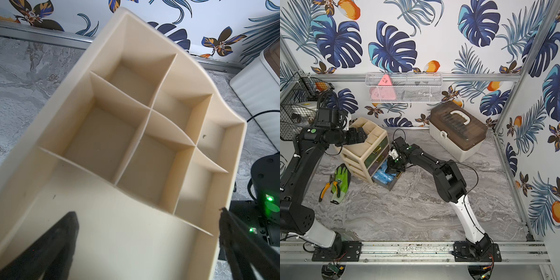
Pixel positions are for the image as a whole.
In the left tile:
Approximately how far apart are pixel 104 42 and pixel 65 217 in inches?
4.33

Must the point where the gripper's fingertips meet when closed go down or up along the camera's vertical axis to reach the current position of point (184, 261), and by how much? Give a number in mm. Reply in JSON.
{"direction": "down", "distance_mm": 57}

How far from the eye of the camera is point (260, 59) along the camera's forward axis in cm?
37.2

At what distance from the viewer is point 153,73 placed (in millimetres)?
155

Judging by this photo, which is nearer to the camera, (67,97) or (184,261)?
(67,97)

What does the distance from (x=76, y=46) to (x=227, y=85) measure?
46.4 cm

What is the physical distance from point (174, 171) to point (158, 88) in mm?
75

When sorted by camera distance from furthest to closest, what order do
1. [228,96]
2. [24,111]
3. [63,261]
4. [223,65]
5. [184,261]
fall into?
[223,65] → [228,96] → [24,111] → [184,261] → [63,261]

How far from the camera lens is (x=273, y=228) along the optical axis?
22.1 cm

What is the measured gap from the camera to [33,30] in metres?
0.40

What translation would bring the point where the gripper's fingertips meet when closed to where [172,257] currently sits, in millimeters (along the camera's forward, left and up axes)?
(47, -23, -53)

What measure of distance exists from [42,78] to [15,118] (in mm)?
103

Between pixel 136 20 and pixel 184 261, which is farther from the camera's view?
pixel 184 261

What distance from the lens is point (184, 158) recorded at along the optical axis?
5.75 inches

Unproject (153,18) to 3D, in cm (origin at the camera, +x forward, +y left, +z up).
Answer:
(38.9, -3.5, 29.5)

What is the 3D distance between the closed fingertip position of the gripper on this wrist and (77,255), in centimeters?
7.5

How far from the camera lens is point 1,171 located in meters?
0.09

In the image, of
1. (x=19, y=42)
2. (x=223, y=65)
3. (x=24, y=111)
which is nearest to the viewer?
(x=24, y=111)

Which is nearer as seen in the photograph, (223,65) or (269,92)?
(269,92)

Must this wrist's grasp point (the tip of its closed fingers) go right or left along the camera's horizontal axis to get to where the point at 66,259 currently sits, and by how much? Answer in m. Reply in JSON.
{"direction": "left", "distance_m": 0.046}

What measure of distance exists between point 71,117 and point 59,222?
0.218 feet

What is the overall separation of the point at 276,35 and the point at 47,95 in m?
0.65

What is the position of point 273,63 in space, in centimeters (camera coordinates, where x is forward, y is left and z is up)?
(35.6, -32.9, 17.6)

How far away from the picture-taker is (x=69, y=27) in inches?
16.46

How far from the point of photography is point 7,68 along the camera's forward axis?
1.189 ft

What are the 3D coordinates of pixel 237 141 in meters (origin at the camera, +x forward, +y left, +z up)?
(0.158, -0.103, -0.002)

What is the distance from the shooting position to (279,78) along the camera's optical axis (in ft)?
1.18
